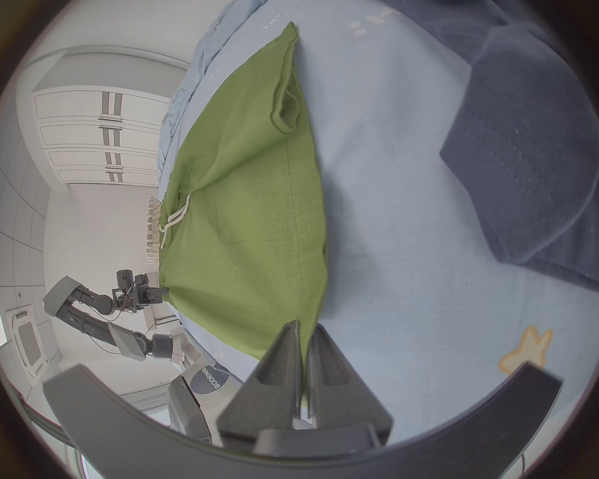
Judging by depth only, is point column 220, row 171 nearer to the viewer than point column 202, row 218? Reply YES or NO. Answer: YES
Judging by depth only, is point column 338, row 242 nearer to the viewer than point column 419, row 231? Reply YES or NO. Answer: NO
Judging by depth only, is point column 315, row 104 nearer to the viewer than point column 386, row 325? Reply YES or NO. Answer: NO
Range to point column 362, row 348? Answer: About 81mm
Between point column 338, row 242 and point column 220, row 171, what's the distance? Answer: About 132mm
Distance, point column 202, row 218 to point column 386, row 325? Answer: About 214mm
